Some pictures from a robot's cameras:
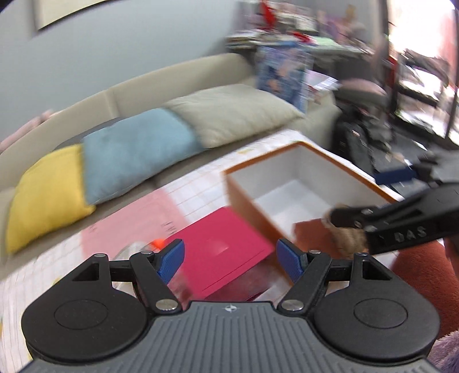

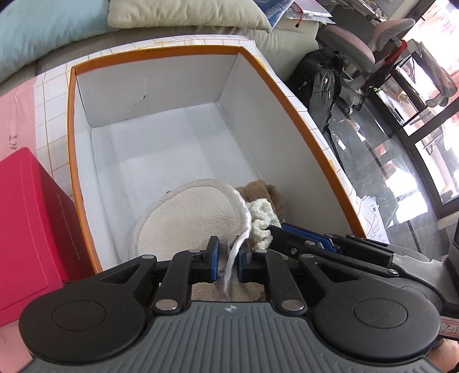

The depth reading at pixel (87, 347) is 3.5 centimetres.
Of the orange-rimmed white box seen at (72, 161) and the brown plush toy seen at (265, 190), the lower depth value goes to the orange-rimmed white box.
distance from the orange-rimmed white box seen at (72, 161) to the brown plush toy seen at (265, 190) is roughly 18.4 centimetres
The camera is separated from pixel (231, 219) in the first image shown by 32.2 centimetres.
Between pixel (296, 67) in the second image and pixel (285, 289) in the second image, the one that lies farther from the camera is pixel (296, 67) in the second image.
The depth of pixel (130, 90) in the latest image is 22.0 centimetres.
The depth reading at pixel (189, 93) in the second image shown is 27.9 centimetres.
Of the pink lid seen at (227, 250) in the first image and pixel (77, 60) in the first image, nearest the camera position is the pink lid seen at (227, 250) in the first image.
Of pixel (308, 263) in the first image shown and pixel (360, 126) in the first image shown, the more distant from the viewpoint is pixel (360, 126) in the first image shown.
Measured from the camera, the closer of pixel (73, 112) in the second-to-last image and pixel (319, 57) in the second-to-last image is pixel (73, 112) in the second-to-last image.
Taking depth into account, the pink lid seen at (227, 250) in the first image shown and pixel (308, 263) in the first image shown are 19.5 centimetres apart.
